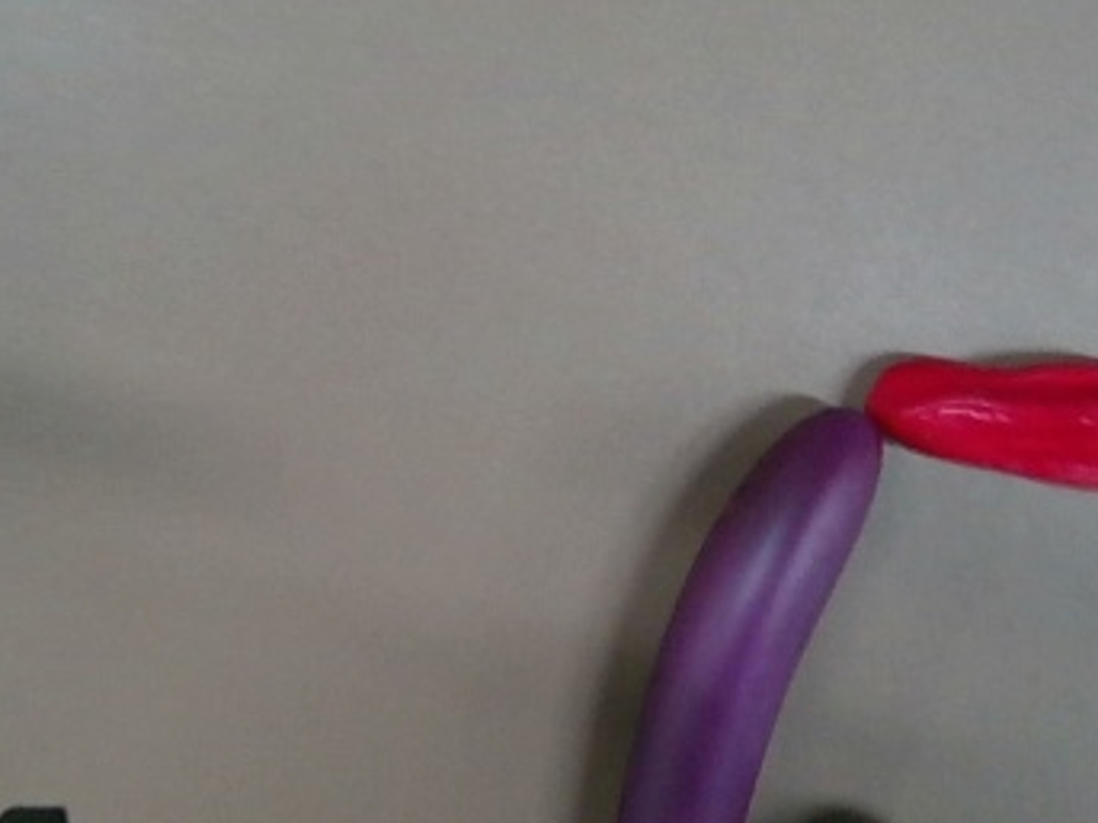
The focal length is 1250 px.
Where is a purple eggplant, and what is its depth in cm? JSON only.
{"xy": [773, 558], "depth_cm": 34.7}
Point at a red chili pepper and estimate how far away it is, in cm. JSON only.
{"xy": [1093, 424], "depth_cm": 35.5}
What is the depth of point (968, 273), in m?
0.38
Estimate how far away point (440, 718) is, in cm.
38.7
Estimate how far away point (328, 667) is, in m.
0.38
